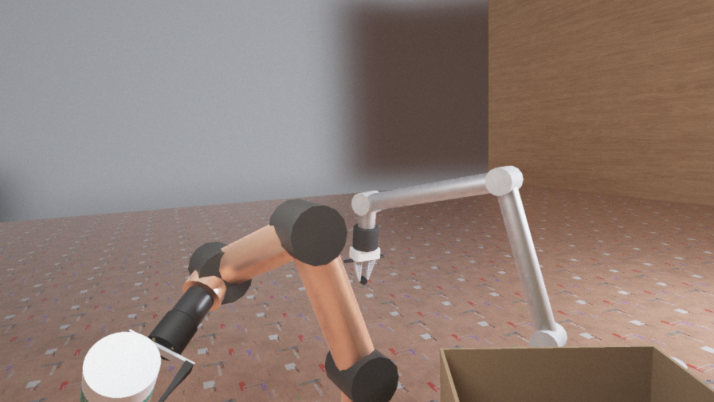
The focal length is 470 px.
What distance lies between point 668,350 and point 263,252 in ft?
3.942

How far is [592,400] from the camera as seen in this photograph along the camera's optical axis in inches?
34.88

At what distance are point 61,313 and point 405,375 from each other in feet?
4.558

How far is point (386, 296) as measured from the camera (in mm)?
1852

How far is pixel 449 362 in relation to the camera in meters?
0.888

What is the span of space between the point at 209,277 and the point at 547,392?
67.4cm

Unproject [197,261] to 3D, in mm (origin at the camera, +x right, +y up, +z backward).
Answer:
(-311, -117, -908)

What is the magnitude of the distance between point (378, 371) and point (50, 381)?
0.983 meters

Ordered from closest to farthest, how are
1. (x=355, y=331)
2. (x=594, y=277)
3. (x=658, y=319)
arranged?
1. (x=355, y=331)
2. (x=658, y=319)
3. (x=594, y=277)

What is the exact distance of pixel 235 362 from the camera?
1.339 meters

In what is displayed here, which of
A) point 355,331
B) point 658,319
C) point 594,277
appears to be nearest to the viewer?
point 355,331

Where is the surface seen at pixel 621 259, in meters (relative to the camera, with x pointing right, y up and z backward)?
(1.279, -0.283, -2.249)

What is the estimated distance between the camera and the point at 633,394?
2.890 feet

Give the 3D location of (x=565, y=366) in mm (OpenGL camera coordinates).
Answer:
(393, -312, -880)

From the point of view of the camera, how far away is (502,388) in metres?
0.891

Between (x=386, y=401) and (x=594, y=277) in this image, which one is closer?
(x=386, y=401)

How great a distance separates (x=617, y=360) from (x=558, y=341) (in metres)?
0.158

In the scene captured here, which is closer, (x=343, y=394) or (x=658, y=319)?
(x=343, y=394)

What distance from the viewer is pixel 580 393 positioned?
885 mm

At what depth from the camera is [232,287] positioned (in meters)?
0.893

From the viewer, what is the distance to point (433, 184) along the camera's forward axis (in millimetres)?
1179

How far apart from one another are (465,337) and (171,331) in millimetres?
954

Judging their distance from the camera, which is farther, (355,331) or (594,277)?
(594,277)
